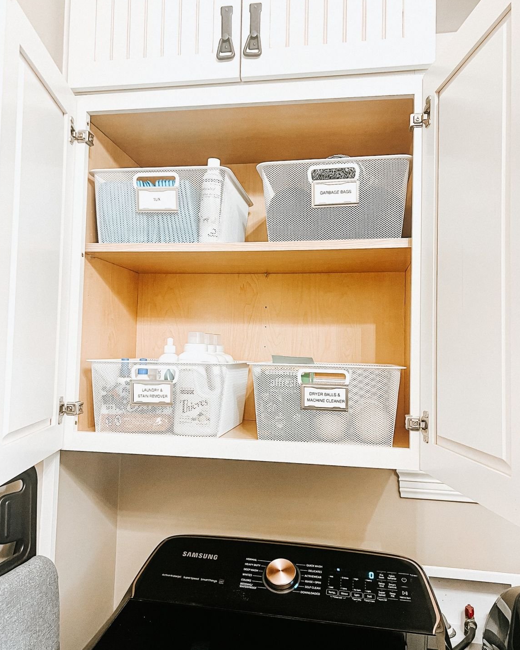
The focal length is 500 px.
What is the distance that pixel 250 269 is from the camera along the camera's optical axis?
1.27 m

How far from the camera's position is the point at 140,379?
974 mm

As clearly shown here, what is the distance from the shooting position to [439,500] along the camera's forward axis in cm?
123

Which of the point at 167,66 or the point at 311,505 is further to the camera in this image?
the point at 311,505

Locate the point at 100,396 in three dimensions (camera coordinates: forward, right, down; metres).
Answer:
(1.01, -0.32, 0.14)

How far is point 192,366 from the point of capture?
0.97 m

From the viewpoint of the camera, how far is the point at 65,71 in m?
1.02

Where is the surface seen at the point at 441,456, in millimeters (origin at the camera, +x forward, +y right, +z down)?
(800, 287, 208)

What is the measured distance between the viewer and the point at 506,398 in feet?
2.07

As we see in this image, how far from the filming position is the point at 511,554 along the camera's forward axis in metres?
1.19

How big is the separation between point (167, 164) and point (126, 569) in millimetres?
1103

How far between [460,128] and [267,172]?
38 centimetres

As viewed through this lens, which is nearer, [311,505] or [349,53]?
[349,53]

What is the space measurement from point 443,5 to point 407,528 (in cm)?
139

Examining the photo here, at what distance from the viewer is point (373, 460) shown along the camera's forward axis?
907 mm

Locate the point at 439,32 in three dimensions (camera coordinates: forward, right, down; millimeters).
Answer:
(1372, 490, -800)

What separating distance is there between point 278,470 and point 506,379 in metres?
0.79

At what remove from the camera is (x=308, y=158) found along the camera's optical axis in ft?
4.14

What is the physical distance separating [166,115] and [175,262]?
1.05ft

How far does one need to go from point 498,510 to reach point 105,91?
3.33ft

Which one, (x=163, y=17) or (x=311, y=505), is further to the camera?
(x=311, y=505)
